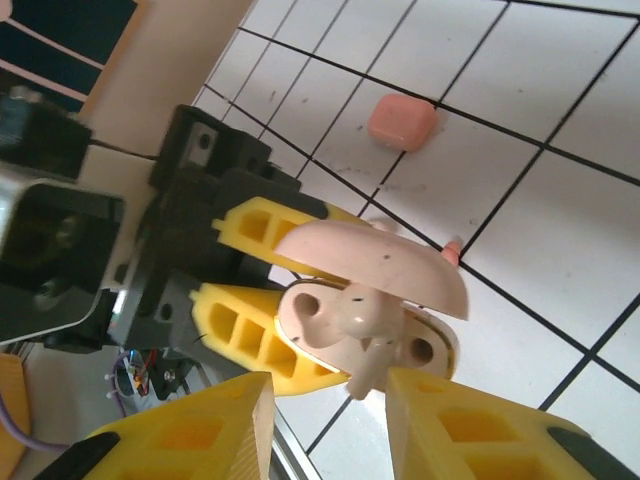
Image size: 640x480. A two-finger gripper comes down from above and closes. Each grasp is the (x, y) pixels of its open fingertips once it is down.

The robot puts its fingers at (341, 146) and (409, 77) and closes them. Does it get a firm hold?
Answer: No

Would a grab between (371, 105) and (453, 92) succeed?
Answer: No

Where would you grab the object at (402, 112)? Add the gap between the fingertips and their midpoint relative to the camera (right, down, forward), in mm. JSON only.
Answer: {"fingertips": [[385, 158], [422, 93]], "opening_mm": 65, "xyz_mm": [74, -105, 349]}

